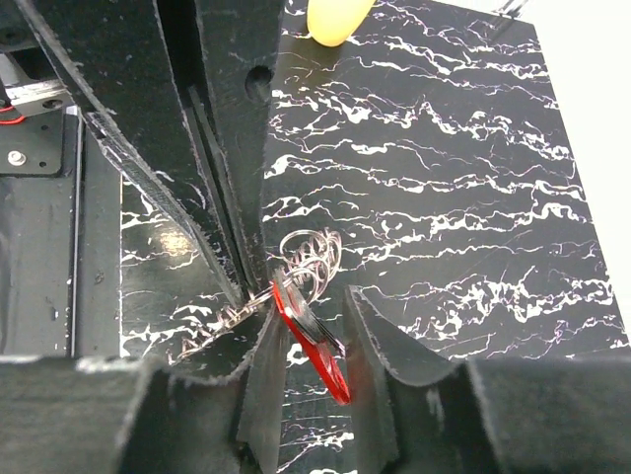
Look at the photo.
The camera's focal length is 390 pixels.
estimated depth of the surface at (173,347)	37.7cm.
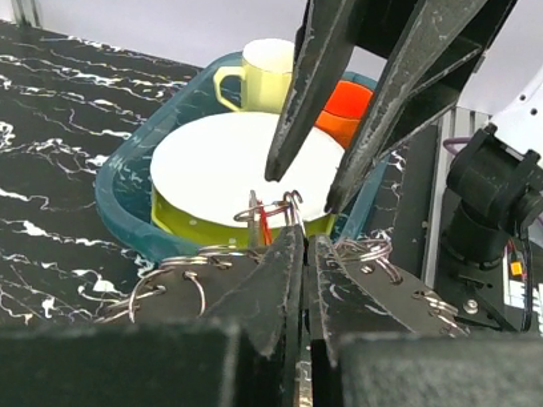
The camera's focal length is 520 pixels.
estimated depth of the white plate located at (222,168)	53.8cm.
